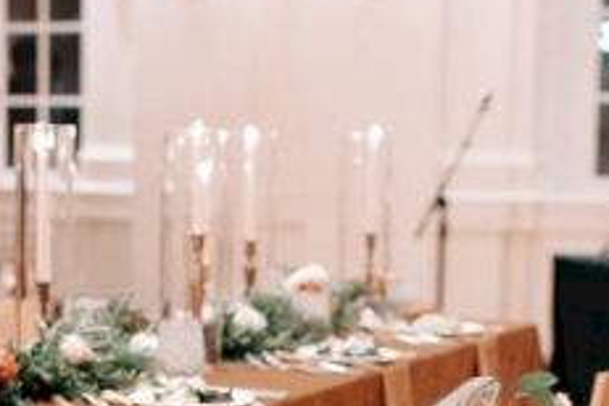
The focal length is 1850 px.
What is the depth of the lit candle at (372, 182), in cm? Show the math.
Edge pixels: (375, 123), (371, 240)
Physical size ≈ 29.2 cm
Size in pixels = √((375 − 371)² + (240 − 123)²) = 117 px
Depth = focal length × physical size ÷ size in pixels = 1850 × 29.2 ÷ 117 = 461.7 cm
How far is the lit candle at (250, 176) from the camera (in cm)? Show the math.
Edge pixels: (252, 124), (252, 240)
Physical size ≈ 27.0 cm
Size in pixels = 240 − 124 = 116 px
Depth = focal length × physical size ÷ size in pixels = 1850 × 27.0 ÷ 116 = 430.6 cm
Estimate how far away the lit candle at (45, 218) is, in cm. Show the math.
Edge pixels: (44, 151), (44, 285)
Physical size ≈ 24.1 cm
Size in pixels = 285 − 151 = 134 px
Depth = focal length × physical size ÷ size in pixels = 1850 × 24.1 ÷ 134 = 332.7 cm
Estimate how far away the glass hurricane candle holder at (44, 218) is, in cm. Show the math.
Edge pixels: (44, 122), (44, 322)
Physical size ≈ 36.2 cm
Size in pixels = 322 − 122 = 200 px
Depth = focal length × physical size ÷ size in pixels = 1850 × 36.2 ÷ 200 = 334.9 cm
